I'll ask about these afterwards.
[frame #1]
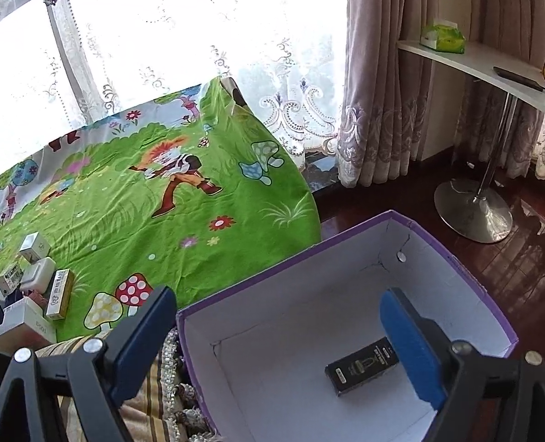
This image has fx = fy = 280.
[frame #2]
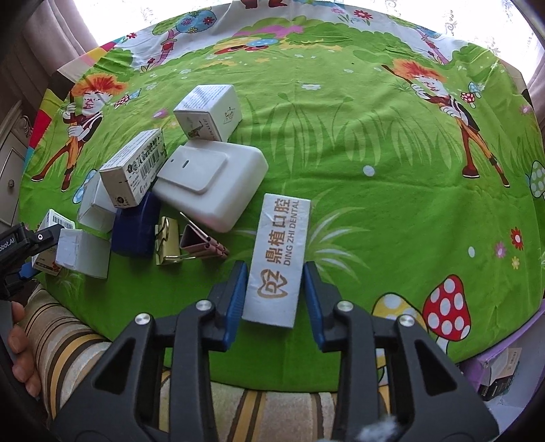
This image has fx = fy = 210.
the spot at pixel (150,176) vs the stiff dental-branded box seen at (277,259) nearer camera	the stiff dental-branded box seen at (277,259)
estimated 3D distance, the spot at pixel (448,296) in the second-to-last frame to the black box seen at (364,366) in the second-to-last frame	138mm
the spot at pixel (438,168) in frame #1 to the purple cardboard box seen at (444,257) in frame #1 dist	1267mm
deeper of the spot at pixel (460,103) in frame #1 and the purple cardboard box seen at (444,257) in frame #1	the spot at pixel (460,103) in frame #1
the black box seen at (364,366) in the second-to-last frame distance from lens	283mm
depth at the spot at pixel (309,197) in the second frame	147mm
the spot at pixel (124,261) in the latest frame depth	138mm
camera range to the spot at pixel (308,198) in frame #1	382mm
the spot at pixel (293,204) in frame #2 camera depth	128mm
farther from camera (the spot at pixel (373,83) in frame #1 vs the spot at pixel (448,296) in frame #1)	the spot at pixel (373,83) in frame #1
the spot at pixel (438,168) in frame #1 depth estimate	1305mm
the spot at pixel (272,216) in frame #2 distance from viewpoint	126mm
